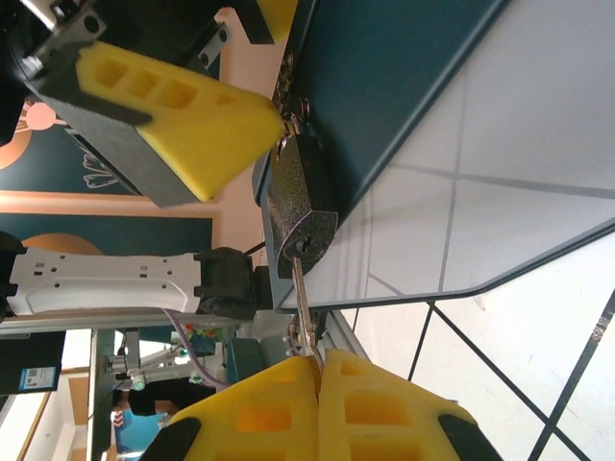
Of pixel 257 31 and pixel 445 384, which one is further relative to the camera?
pixel 445 384

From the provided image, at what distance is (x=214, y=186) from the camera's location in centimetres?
12.6

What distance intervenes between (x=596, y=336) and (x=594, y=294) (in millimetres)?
18

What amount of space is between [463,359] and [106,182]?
688mm

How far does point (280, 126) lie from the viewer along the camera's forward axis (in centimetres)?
11.9

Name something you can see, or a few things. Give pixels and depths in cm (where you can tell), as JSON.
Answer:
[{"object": "padlock", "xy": [300, 202], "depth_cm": 9.9}, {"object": "key", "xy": [302, 303]}]

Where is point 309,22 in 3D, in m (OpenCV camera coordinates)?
(0.001, -0.062, 0.110)

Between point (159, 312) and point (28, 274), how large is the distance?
0.407 metres

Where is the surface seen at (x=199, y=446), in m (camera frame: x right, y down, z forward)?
(-0.016, 0.032, 0.056)

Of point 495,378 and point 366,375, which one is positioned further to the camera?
point 495,378

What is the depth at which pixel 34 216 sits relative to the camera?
0.683 m

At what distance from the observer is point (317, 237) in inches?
3.97

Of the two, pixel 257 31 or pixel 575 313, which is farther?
pixel 257 31

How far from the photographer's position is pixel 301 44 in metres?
0.115

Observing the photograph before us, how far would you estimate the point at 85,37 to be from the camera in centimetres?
14.5

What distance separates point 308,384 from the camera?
74mm

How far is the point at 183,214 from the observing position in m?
0.779

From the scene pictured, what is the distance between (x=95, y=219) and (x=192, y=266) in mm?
352
